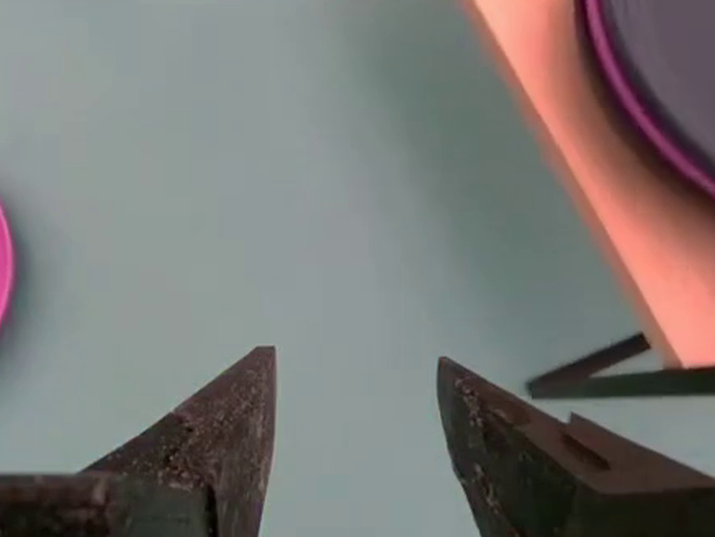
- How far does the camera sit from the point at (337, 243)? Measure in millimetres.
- 362 millimetres
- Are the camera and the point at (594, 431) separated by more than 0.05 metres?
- yes
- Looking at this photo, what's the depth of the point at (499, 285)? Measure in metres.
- 0.364 metres
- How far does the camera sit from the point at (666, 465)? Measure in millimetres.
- 64 millimetres
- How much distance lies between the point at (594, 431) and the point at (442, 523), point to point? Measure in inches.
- 11.0 inches
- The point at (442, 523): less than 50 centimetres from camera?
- yes
